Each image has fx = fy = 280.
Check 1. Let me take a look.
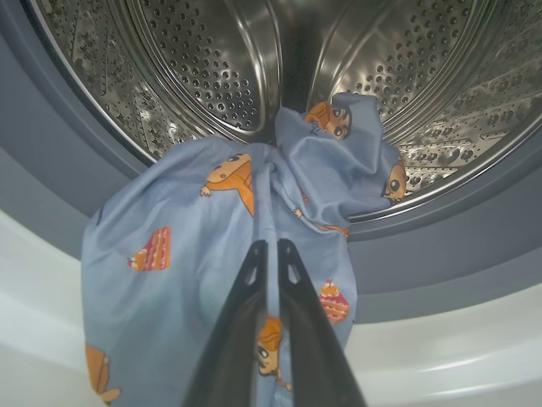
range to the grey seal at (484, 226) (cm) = 15.0
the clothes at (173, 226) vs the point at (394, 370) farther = point at (394, 370)
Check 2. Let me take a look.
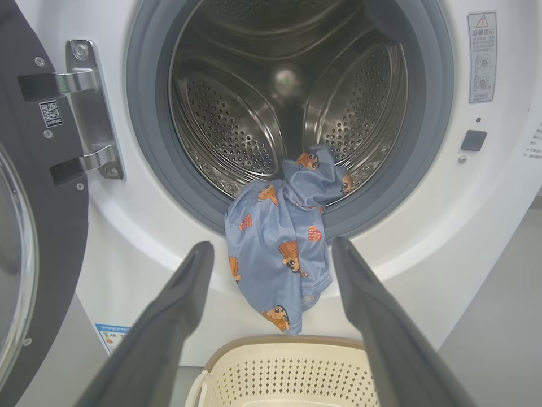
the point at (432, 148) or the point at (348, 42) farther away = point at (348, 42)
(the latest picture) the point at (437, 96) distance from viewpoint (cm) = 27.5
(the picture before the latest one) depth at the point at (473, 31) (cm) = 38.5
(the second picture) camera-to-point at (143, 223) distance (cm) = 36.3
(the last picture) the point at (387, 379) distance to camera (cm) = 5.8
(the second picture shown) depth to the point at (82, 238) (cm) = 28.8
